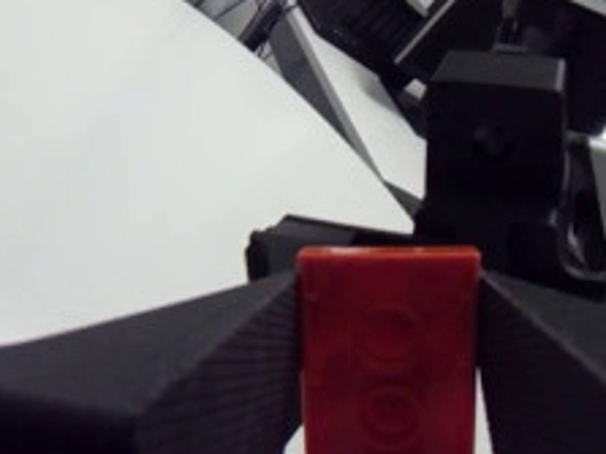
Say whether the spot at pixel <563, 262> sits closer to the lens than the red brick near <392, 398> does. no
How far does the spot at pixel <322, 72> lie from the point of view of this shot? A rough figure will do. 47 inches
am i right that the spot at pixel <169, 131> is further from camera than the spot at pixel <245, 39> no
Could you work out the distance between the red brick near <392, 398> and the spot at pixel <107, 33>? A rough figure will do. 26 inches
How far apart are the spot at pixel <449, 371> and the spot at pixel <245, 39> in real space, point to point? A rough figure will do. 57 inches
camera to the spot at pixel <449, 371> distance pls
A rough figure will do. 4 inches
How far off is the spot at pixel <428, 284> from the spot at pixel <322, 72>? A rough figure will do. 45 inches
